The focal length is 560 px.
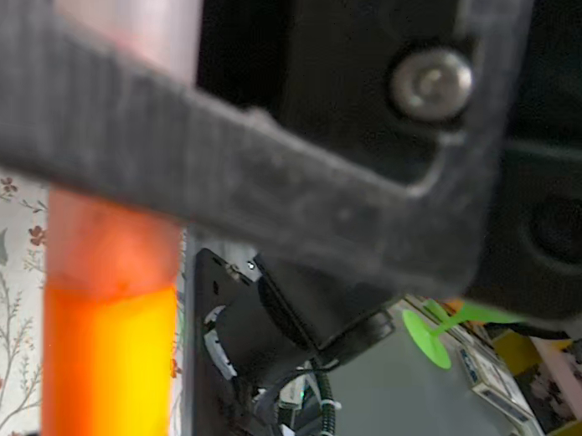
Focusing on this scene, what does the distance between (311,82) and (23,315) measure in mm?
317

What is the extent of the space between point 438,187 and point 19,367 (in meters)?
0.30

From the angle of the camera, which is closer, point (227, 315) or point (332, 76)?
point (332, 76)

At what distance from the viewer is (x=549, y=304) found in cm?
8.2

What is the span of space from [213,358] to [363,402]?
8.18 inches

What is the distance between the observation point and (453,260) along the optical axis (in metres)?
0.08

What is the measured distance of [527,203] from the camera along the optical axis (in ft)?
0.27

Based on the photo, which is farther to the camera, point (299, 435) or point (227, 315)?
point (299, 435)

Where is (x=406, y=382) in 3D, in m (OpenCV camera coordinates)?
(0.106, 0.157, 0.700)

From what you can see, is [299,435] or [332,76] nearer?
[332,76]

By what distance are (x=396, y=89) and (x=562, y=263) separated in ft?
0.09

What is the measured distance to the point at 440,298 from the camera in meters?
0.08

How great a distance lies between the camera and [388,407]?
0.63m

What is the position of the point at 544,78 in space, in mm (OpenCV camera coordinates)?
(29, -17, 82)

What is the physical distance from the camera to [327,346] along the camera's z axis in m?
0.40

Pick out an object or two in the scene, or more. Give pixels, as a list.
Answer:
- orange pen (103, 423)

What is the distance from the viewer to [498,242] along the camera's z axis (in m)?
0.08

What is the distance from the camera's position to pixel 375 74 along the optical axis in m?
0.07
